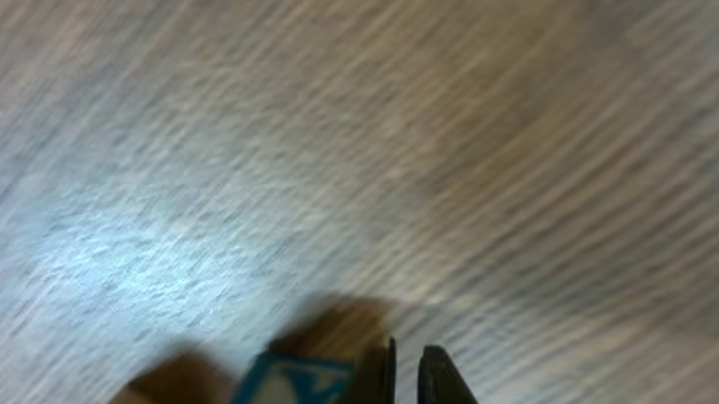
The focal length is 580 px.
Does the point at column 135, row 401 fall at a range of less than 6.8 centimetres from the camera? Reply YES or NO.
NO
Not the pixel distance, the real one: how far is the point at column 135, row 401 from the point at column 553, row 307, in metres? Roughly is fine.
roughly 0.09 metres
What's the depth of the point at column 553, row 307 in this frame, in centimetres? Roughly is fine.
roughly 11 centimetres
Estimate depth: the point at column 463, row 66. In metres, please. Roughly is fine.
roughly 0.10 metres
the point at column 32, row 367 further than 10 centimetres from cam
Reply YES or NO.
YES
